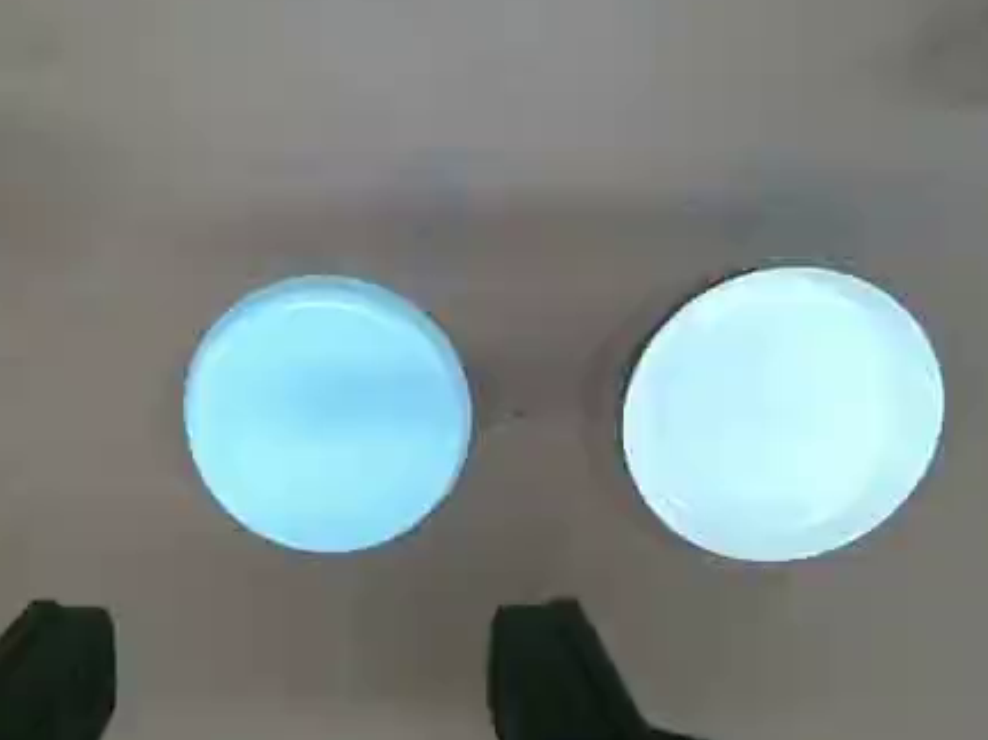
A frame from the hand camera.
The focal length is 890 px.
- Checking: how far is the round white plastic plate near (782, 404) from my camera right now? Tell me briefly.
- Maybe 54.0 centimeters.
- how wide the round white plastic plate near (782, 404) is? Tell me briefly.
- 18.8 centimeters or so.
